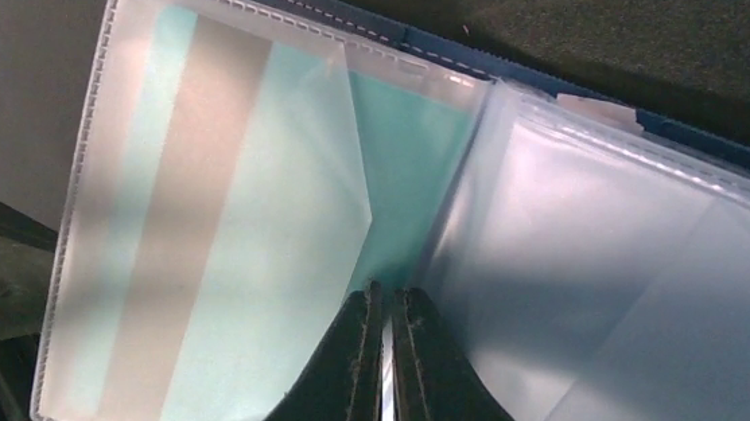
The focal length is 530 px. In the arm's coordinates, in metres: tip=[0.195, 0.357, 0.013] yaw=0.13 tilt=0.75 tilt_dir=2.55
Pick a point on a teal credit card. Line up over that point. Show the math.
Teal credit card: at (412, 167)
Spot straight below the gripper: (411, 307)
Gap right in the picture ≈ 0.010 m
Gap up in the picture ≈ 0.027 m
Picture right, in the arm's axes = (cos(yaw), sin(yaw)) = (cos(0.13), sin(0.13)) = (0.992, 0.130)
Picture up, in the arm's axes = (-sin(yaw), cos(yaw)) = (-0.130, 0.992)
Move = gap right × picture right + gap up × picture up = 0.010 × (0.992, 0.130) + 0.027 × (-0.130, 0.992) = (0.006, 0.028) m
New position = tip + move = (0.195, 0.357) + (0.006, 0.028) = (0.201, 0.385) m
Distance to move = √(0.006² + 0.028²) = 0.029 m
Lined up to begin with (within 0.02 m)? 0.029 ≥ 0.02, so no
